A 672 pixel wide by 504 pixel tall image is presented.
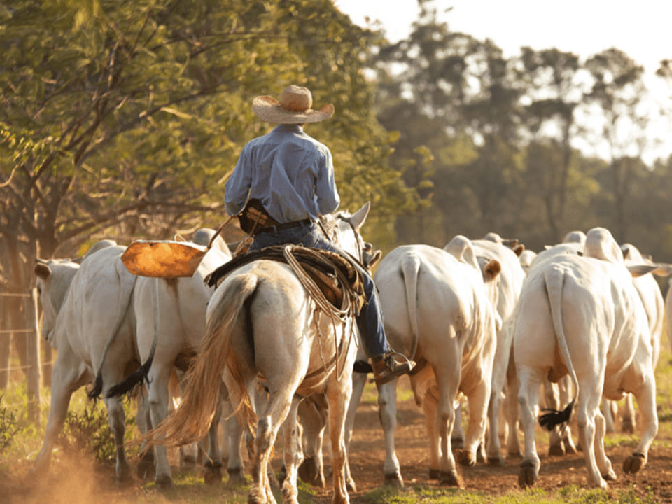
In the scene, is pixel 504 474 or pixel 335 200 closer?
pixel 335 200

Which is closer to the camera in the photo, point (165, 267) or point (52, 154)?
point (165, 267)

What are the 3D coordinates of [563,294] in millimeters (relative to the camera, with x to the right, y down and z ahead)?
(1977, 369, 15007)

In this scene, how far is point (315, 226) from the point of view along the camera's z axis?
1244 centimetres

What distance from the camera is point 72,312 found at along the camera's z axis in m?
16.5

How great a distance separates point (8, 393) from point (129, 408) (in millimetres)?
5424

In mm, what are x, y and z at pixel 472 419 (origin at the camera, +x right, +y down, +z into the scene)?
(1311, 1614, 16599)

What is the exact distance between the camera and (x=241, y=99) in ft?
86.5

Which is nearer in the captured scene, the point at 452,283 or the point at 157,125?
the point at 452,283

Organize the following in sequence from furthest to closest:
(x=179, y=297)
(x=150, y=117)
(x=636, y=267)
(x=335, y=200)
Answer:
(x=150, y=117) > (x=636, y=267) > (x=179, y=297) > (x=335, y=200)

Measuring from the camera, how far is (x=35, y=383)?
68.6ft

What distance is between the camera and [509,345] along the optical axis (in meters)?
19.5

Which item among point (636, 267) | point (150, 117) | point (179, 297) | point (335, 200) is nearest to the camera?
point (335, 200)

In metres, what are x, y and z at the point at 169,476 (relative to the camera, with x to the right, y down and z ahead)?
(-1.39, 1.88, 14.40)

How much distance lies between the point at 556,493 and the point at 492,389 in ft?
17.6

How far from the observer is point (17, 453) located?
1758 centimetres

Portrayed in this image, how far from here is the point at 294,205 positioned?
11.9 metres

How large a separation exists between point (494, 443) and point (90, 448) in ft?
14.4

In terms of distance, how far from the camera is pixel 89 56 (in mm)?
21380

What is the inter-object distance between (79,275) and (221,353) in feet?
22.1

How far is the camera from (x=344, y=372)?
12633mm

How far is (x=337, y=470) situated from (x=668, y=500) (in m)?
2.52

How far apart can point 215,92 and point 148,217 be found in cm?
500
